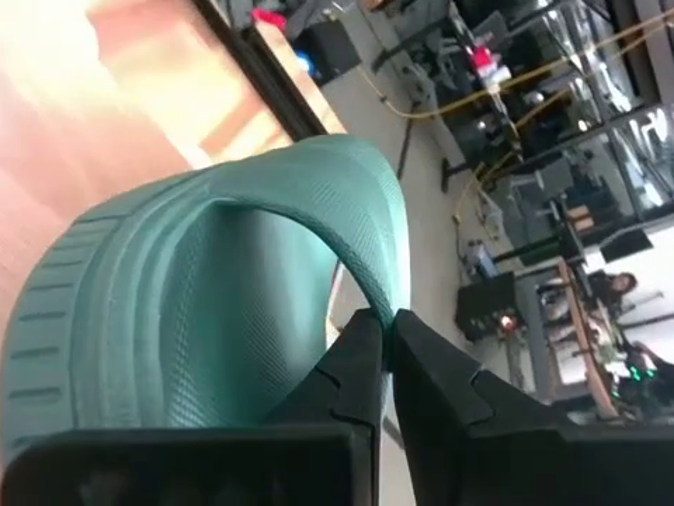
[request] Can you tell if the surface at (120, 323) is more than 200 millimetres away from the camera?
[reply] no
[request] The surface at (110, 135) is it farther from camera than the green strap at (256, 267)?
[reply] yes
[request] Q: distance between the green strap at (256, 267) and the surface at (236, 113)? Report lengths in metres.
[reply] approximately 0.468 metres
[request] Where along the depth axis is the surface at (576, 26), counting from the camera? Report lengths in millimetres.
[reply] approximately 3949 millimetres
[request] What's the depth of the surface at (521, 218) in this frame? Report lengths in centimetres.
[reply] approximately 496.8 centimetres
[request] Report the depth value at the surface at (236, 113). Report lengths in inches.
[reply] approximately 22.0 inches
